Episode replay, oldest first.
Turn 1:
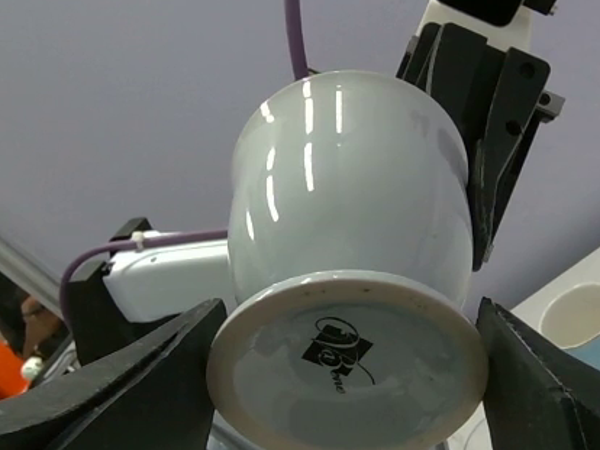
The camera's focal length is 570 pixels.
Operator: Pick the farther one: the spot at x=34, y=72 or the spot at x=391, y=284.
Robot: The spot at x=34, y=72 is more distant.
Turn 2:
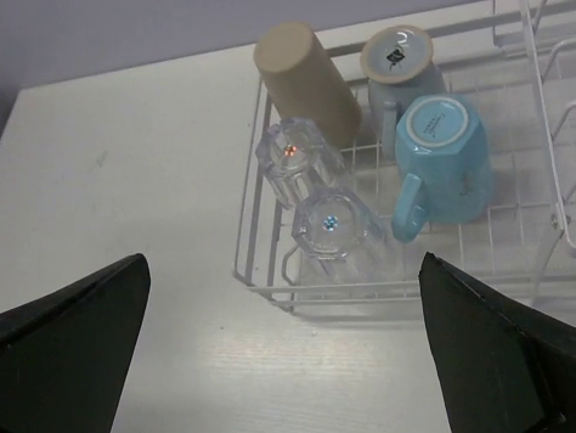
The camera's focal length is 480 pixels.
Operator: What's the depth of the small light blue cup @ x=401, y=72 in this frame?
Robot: Looks like 42.2 centimetres.
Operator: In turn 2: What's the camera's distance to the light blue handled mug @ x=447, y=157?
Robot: It's roughly 35.4 centimetres from the lens.
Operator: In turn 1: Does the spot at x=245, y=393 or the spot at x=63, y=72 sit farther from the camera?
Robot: It would be the spot at x=63, y=72.
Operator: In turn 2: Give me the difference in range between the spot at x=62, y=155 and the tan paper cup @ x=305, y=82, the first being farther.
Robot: My estimate is 32.6 centimetres.
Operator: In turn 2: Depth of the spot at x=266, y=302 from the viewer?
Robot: Estimated at 53.1 centimetres.
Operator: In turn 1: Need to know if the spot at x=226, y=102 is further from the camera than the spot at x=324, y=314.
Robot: Yes
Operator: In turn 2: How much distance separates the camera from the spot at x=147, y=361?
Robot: The camera is 55.6 centimetres from the spot at x=147, y=361.
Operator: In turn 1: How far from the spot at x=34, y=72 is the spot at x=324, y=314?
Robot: About 71.0 centimetres.
